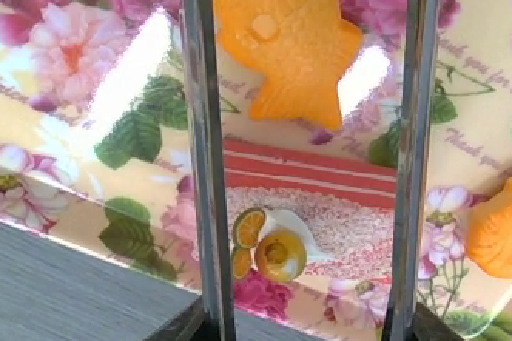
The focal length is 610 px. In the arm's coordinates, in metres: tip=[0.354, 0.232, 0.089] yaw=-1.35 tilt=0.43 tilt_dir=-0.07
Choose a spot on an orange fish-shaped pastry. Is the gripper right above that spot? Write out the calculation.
Orange fish-shaped pastry: pixel (276, 2)
Going straight down, the gripper lands at: (302, 273)
Offset right in the picture ~ -0.005 m
Offset up in the picture ~ 0.067 m
Picture right, in the arm's axes = (cos(yaw), sin(yaw)) = (cos(-1.35), sin(-1.35)) = (0.219, -0.976)
Picture up, in the arm's axes = (-sin(yaw), cos(yaw)) = (0.976, 0.219)
Move = offset right * picture right + offset up * picture up = -0.005 * (0.219, -0.976) + 0.067 * (0.976, 0.219) = (0.064, 0.020) m
New position = tip + move = (0.354, 0.232) + (0.064, 0.020) = (0.418, 0.252) m
Distance to move = sqrt(0.064**2 + 0.020**2) = 0.067 m
Lined up (within 0.02 m)? 0.067 >= 0.02, so no
